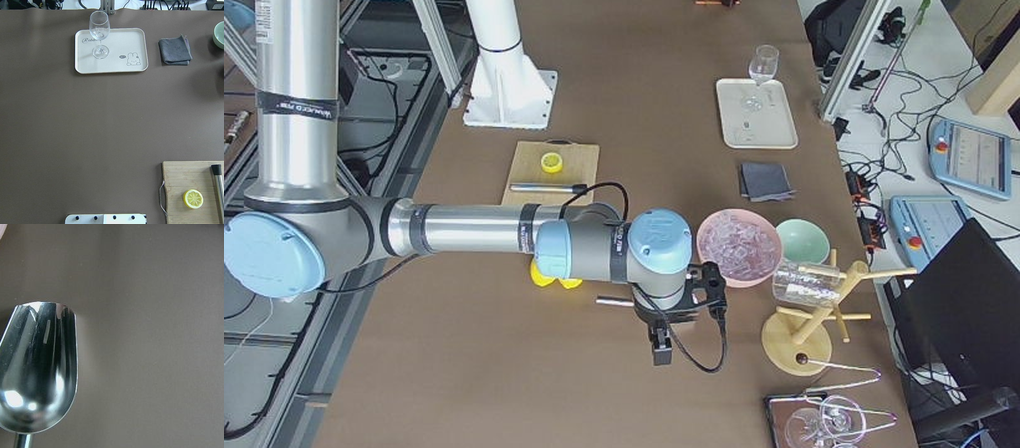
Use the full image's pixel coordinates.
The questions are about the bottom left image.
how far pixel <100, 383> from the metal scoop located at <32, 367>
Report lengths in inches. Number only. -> 3.2
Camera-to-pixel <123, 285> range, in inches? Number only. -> 14.7
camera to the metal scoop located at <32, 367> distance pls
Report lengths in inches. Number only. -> 14.1
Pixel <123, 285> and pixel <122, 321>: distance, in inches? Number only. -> 1.7
